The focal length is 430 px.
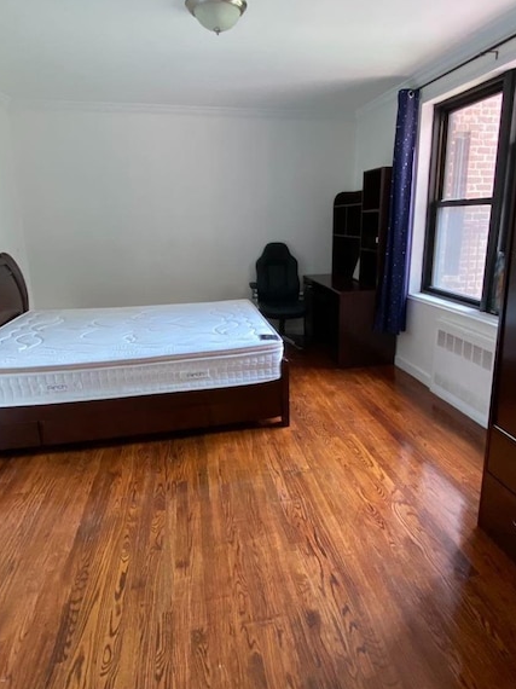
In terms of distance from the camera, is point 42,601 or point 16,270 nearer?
point 42,601

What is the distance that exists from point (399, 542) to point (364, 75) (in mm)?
3221

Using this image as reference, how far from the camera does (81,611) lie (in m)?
1.62

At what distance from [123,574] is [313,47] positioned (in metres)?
3.07

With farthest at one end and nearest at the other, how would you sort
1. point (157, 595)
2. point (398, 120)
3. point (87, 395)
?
point (398, 120)
point (87, 395)
point (157, 595)

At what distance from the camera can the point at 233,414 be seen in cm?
277

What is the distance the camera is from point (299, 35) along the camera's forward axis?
2.42m

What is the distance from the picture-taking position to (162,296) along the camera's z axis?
4.55 meters

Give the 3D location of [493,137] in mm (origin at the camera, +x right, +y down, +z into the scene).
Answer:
(1605, -1417, 2767)

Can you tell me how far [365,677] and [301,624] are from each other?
25cm

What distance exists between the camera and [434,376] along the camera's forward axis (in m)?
3.36

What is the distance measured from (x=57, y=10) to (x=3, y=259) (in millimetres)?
1999

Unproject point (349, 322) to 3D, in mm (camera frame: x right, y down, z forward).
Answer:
(831, -216, 3800)

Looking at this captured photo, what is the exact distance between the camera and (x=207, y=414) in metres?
2.74

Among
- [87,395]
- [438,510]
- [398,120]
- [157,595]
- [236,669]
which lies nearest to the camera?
[236,669]

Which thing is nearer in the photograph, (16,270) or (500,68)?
(500,68)

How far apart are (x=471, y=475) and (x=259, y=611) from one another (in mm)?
1394

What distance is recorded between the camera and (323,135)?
437 cm

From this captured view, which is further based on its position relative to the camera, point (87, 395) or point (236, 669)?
point (87, 395)

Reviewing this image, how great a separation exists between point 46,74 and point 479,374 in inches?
150

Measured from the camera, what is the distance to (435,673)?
4.53ft

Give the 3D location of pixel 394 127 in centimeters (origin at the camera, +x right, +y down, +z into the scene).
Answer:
(120, -190, 357)

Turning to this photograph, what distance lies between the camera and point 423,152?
3.28 m
